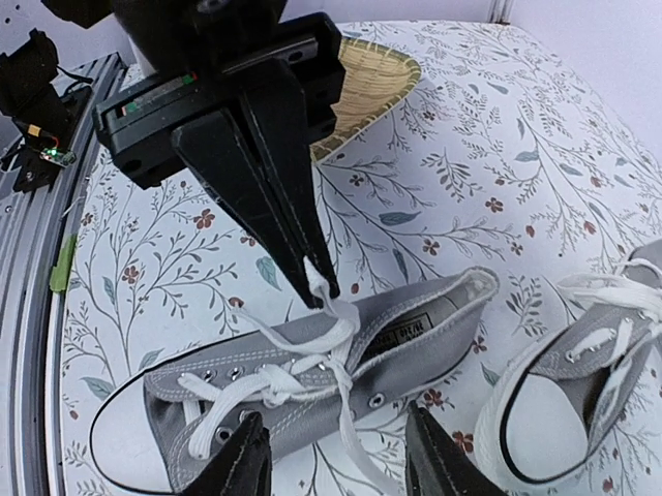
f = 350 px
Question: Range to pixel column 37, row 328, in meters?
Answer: approx. 0.233 m

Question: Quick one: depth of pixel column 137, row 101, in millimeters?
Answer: approx. 104 mm

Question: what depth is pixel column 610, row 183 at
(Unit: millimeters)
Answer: approx. 308 mm

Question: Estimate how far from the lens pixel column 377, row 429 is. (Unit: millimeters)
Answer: approx. 196 mm

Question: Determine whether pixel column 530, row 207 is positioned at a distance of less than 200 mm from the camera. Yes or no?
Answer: no

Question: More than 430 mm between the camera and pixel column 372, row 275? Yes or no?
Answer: no

